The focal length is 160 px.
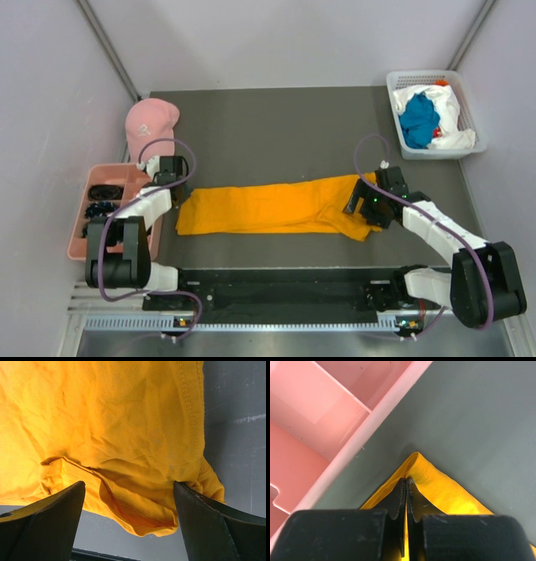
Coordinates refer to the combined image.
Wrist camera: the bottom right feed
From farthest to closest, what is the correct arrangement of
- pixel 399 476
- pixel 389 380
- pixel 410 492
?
pixel 399 476 → pixel 389 380 → pixel 410 492

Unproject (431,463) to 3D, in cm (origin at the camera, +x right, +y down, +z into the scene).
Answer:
(2.6, 0.2, 15.9)

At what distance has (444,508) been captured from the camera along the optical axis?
160mm

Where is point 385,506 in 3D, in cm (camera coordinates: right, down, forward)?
(-1.0, 2.3, 8.4)

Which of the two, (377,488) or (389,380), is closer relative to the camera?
(389,380)

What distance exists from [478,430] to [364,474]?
0.117 metres

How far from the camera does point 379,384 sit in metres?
0.132

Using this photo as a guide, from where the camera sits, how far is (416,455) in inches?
5.94

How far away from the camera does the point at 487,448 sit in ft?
0.534

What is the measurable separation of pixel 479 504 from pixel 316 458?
0.532ft

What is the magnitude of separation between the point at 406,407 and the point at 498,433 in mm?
96

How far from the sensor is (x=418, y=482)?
15.2 cm

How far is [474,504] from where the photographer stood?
165 mm

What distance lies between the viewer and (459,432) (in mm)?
155

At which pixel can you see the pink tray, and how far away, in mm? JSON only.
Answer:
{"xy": [332, 411], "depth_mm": 133}

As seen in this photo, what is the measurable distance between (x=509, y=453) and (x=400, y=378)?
6.12 inches

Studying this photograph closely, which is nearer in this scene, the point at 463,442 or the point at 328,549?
the point at 328,549

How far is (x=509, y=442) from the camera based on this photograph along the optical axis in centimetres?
16.4
